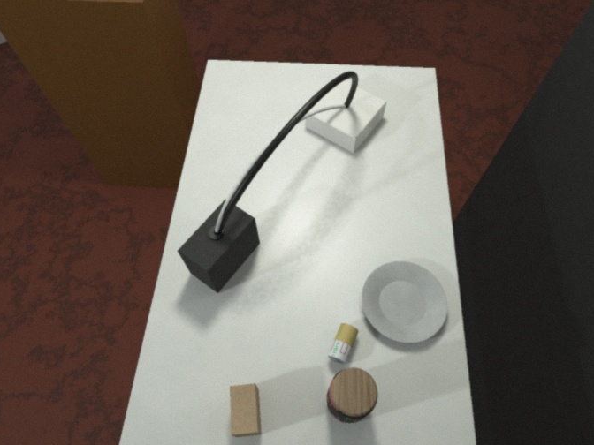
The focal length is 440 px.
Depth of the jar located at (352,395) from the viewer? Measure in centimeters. It's 62.9 centimeters away.
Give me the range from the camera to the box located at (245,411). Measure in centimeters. It's 66.8 centimeters away.
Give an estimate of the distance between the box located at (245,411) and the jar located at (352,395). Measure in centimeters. roughly 16.6 centimeters
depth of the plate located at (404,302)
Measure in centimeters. Around 80.7 centimeters.
